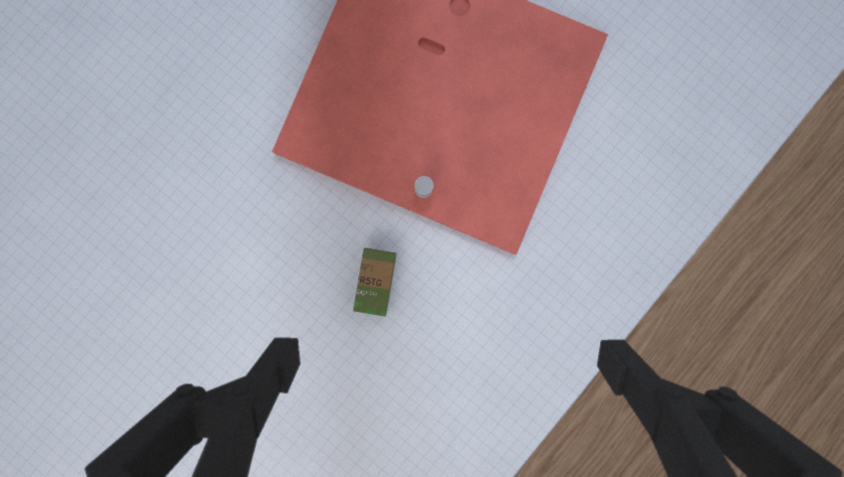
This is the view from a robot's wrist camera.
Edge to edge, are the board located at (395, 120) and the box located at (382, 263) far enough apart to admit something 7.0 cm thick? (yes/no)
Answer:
No
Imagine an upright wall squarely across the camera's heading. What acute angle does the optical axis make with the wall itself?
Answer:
1 deg
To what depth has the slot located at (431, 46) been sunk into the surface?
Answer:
0.5 cm
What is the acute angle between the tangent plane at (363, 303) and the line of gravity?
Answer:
90 deg
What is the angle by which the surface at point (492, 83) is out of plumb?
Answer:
90 deg
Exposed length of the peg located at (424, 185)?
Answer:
2.2 cm
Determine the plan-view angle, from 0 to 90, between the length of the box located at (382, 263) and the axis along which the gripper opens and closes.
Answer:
81 deg
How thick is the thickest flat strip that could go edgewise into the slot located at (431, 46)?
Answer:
1.0 cm
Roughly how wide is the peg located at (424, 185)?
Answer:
1.5 cm
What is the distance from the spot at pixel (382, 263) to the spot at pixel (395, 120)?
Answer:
11.9 cm
